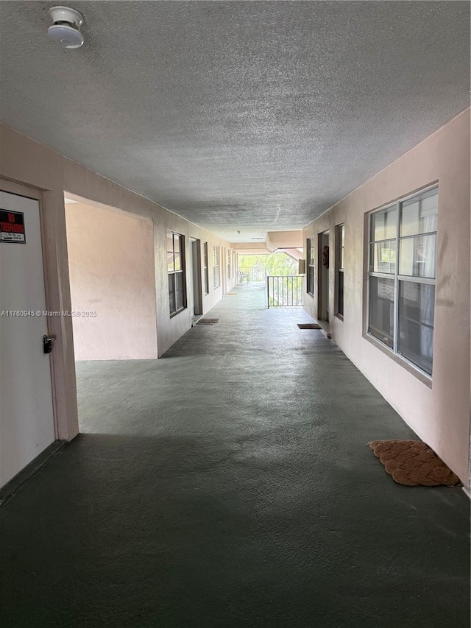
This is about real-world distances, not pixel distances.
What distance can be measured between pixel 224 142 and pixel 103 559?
2.87m

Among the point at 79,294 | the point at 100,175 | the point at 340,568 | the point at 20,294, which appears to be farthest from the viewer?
the point at 79,294

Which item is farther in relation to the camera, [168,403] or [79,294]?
[79,294]

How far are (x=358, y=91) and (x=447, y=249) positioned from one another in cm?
125

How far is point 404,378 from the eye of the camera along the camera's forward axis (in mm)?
3584

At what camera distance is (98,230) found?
5961 mm

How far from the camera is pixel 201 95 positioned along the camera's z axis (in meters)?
2.16

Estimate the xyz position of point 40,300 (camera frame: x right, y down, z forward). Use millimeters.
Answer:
(-1551, -105, 3092)

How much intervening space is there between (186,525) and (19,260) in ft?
7.04

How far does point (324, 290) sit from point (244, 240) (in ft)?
29.0

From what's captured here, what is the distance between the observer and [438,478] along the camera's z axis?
2.63m

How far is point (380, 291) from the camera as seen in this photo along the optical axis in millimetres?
4543

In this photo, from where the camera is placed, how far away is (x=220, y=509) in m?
2.39

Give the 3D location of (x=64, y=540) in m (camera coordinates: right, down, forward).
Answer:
(-0.94, 1.25, 2.15)

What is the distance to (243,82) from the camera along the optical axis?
6.59ft

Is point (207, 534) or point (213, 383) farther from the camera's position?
point (213, 383)

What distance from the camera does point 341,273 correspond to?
7051 millimetres

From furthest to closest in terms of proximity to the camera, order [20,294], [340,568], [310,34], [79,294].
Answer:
1. [79,294]
2. [20,294]
3. [340,568]
4. [310,34]

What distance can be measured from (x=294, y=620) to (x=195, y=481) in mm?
1186

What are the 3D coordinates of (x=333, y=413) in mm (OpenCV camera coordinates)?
(954, 972, 3811)

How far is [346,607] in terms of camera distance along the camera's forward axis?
67.4 inches

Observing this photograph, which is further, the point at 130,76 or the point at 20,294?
the point at 20,294

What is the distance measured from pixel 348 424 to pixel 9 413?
2.74 metres
